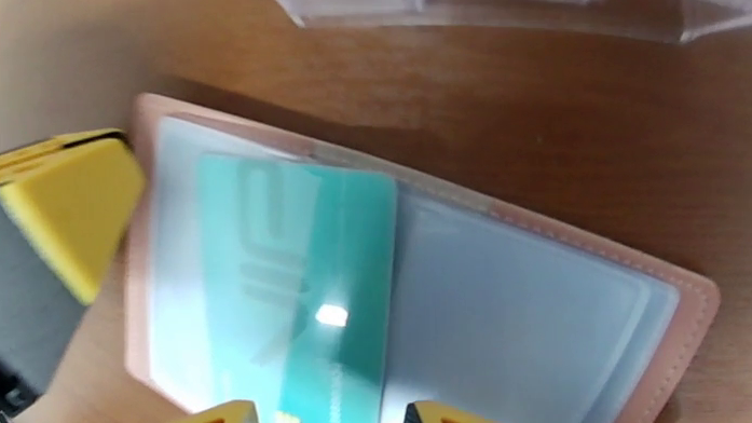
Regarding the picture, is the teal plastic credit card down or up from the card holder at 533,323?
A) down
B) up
B)
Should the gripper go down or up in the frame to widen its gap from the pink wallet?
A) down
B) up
A)
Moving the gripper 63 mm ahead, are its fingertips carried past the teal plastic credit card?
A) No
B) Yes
B)
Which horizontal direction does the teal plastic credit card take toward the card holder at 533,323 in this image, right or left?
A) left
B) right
B)
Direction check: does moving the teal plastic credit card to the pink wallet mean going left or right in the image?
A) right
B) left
A)
